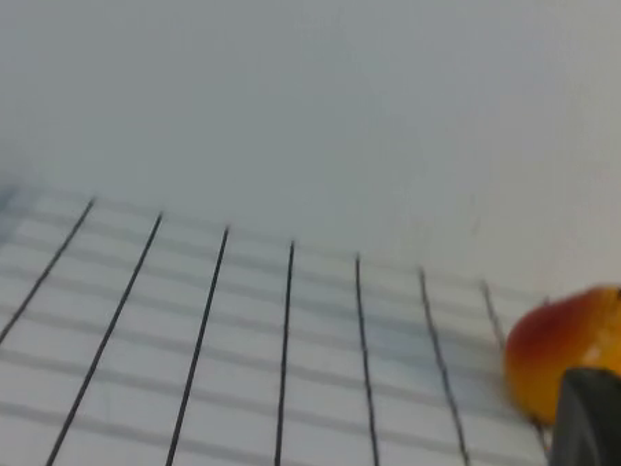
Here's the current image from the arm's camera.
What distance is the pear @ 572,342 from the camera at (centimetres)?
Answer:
46.3 centimetres
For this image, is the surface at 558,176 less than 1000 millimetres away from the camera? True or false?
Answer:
true
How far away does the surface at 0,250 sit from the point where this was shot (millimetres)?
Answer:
519 millimetres
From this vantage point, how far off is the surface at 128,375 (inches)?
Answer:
17.3 inches
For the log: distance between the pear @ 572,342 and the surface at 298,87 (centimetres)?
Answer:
24.6 centimetres
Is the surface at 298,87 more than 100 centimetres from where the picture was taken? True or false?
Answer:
false
